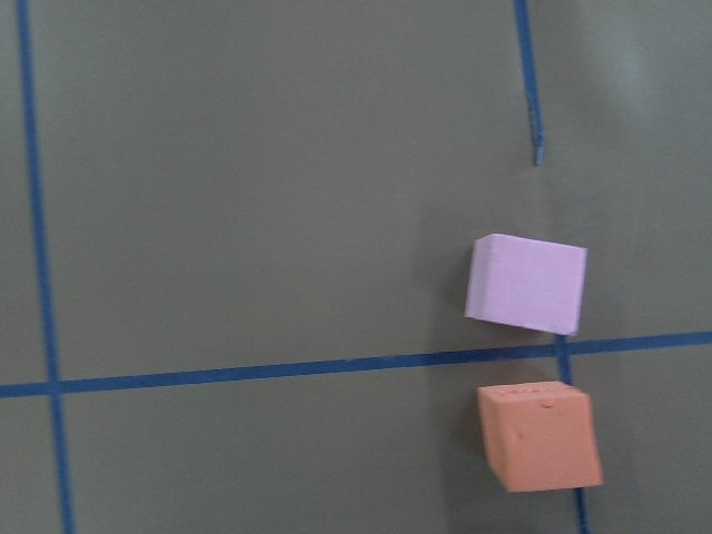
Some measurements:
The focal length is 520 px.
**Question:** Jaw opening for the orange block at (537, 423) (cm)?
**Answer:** 7.4 centimetres.

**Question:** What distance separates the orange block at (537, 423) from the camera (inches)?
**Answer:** 13.2 inches.

